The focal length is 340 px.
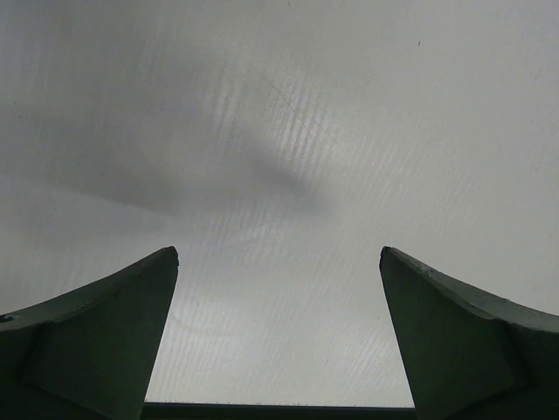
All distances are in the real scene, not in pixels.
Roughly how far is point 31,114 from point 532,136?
259 mm

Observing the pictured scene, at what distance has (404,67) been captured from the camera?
16.4 cm

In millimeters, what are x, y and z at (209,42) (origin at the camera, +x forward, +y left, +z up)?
(138, 28, 71)

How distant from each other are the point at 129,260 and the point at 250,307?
70 millimetres

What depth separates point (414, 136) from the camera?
0.181 metres

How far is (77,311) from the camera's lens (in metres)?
0.081

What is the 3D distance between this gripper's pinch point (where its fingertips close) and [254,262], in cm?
3.8

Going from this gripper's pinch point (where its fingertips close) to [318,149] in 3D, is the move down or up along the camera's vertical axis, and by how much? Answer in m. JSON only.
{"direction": "up", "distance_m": 0.051}

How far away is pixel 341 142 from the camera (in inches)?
6.73

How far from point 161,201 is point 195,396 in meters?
0.129

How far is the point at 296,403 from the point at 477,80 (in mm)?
231

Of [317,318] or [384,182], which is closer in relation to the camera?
[384,182]

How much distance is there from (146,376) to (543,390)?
0.110m

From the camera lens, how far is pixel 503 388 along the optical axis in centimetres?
6.7

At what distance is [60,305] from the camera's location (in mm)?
85

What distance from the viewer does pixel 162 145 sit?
0.488 feet

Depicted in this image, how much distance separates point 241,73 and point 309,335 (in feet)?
0.516

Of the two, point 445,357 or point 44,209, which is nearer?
point 445,357

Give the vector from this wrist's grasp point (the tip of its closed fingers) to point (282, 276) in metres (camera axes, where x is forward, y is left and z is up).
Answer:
(0.044, -0.004, -0.016)

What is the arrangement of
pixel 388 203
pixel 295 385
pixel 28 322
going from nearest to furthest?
1. pixel 28 322
2. pixel 388 203
3. pixel 295 385

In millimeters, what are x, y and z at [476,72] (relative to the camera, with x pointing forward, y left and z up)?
(176, -104, 76)

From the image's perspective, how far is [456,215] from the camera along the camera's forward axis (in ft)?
0.691

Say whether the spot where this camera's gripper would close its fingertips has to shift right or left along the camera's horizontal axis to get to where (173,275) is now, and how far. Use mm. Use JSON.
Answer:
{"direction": "left", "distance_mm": 42}

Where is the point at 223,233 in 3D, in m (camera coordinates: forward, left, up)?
(0.173, 0.027, -0.008)

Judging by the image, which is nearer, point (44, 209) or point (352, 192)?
point (44, 209)

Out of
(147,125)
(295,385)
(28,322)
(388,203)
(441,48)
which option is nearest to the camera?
(28,322)

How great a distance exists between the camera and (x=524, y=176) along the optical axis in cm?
21.3
